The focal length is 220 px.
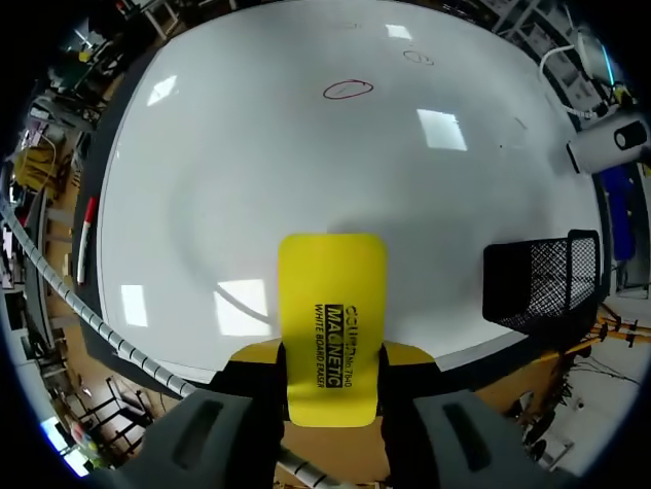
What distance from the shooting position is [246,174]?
0.170 meters

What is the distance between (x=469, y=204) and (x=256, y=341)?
220mm

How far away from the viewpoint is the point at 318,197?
167 mm

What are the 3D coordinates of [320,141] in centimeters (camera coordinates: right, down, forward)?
(-0.5, -8.7, 17.0)

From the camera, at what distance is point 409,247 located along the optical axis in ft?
0.531

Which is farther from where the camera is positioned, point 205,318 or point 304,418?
point 205,318

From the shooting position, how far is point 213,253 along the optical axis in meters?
0.166

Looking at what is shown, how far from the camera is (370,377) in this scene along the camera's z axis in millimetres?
90

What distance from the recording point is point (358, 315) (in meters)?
0.091

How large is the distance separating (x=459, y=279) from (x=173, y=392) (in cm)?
33.0

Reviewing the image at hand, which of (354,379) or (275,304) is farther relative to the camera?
(275,304)

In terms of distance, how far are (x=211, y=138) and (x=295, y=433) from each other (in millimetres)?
316

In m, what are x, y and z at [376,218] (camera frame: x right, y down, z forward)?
(0.040, -0.020, 0.164)

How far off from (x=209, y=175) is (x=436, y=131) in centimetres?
21.7

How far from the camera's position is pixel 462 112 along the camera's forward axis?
169mm

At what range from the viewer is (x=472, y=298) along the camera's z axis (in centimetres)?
15.7

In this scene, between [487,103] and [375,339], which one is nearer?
[375,339]

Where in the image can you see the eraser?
(333, 294)
